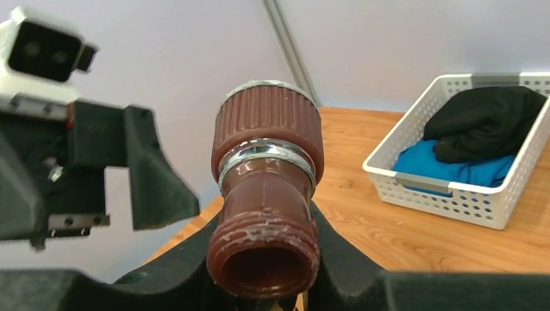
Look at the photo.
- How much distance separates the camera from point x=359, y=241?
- Roughly 22.8 inches
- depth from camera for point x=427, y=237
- Roughly 20.8 inches
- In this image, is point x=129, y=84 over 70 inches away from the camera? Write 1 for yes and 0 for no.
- 0
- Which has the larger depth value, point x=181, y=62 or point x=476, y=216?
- Point x=181, y=62
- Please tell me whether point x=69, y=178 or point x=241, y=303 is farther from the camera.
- Point x=69, y=178
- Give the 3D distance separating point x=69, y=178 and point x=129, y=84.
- Roughly 20.1 inches
